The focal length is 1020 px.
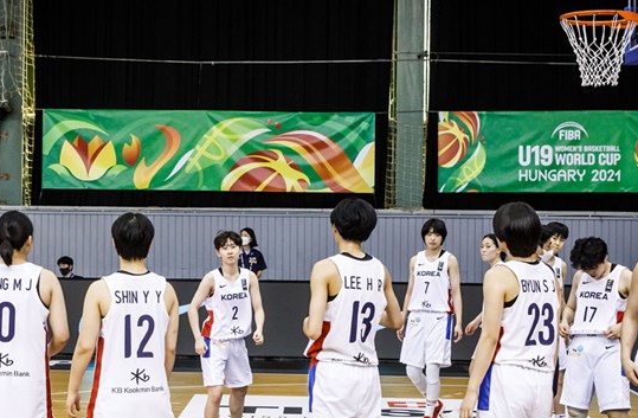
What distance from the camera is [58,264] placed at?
56.3 ft

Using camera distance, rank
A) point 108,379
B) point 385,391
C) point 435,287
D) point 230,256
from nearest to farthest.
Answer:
point 108,379, point 230,256, point 435,287, point 385,391

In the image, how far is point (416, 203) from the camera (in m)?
18.5

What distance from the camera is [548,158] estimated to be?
18.4 meters

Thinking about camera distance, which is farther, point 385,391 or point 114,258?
point 114,258

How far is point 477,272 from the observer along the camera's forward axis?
18.5m

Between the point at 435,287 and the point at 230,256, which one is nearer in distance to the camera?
the point at 230,256

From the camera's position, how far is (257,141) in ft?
60.4

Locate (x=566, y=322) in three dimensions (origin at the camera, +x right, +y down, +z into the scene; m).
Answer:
(1.99, 0.92, 8.29)

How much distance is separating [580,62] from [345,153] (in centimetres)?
690

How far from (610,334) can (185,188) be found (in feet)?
38.8

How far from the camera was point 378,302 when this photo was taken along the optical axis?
552 cm

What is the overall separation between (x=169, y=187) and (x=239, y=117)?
5.88 ft

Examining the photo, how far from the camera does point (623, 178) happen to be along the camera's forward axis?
18.4 m

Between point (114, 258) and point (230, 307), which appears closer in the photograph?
point (230, 307)

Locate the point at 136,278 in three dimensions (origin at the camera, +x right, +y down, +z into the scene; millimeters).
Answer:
(-957, 366, 5274)

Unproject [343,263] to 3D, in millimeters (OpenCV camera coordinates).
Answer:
(133, 296, 5514)

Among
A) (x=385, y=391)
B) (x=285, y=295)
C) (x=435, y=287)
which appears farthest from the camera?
(x=285, y=295)

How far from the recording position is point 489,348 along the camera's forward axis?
5355mm

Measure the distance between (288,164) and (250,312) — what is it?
9.71 meters

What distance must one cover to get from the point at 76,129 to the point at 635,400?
35.3 ft

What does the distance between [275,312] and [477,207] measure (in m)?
5.01

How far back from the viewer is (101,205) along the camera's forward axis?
18.8 metres
